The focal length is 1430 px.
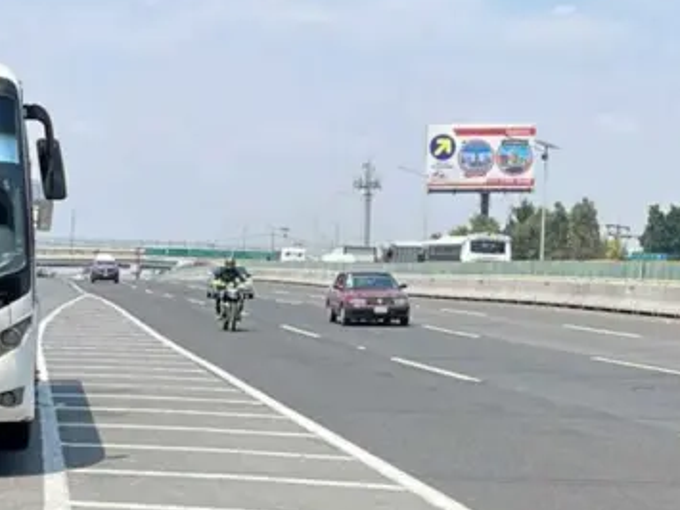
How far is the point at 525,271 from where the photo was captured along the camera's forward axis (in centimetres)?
5898

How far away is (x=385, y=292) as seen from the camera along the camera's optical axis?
38.1m

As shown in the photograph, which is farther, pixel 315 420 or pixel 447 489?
pixel 315 420

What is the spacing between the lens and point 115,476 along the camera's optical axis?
10.9 m

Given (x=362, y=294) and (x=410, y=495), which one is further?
(x=362, y=294)

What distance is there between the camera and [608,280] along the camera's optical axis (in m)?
49.1

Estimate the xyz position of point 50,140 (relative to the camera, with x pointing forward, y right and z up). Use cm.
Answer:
(1149, -235, 93)

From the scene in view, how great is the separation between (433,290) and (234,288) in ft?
117

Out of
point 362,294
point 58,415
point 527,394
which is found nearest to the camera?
point 58,415

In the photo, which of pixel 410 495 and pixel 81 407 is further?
pixel 81 407

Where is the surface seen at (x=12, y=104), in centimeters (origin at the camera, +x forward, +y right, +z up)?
(1120, -259, 119)

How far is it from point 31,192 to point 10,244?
669 millimetres

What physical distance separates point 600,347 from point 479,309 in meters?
22.3

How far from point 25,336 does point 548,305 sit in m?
43.5

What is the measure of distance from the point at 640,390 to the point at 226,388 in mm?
5535

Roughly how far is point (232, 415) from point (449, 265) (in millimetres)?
55062

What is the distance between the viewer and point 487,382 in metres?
20.4

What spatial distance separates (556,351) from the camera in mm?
27320

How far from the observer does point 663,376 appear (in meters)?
21.6

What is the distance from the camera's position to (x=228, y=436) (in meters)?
13.6

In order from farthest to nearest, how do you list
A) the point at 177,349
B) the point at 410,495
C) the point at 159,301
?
the point at 159,301
the point at 177,349
the point at 410,495

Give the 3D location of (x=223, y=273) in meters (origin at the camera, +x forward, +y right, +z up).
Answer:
(34.11, -2.80, -0.44)

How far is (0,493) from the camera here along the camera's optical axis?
32.9 feet
